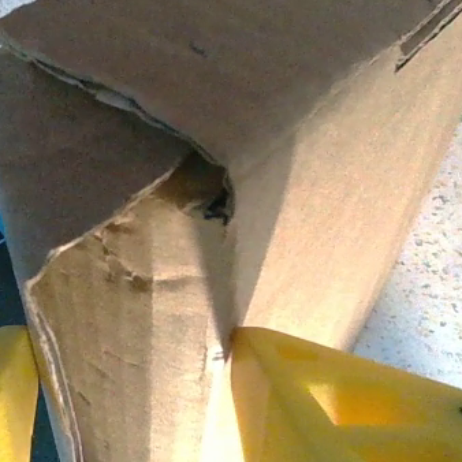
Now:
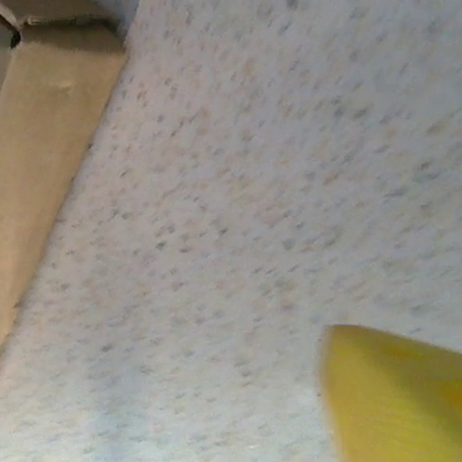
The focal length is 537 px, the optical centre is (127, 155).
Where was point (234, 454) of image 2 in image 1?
out of view
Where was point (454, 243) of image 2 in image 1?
out of view
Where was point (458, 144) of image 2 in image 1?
out of view
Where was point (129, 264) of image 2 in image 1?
out of view
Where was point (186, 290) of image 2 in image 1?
out of view
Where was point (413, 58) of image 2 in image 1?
out of view
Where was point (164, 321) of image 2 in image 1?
out of view
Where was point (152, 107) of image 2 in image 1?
out of view
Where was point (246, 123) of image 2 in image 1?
out of view
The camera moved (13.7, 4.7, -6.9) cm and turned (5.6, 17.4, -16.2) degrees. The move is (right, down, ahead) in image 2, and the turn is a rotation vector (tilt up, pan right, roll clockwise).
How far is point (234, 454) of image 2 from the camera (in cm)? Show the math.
Match in image 1: out of view, so can't triangulate
Depth by eye ≈ 22.5 cm
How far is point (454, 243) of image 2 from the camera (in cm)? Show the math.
Match in image 1: out of view, so can't triangulate
Depth by eye ≈ 15.7 cm
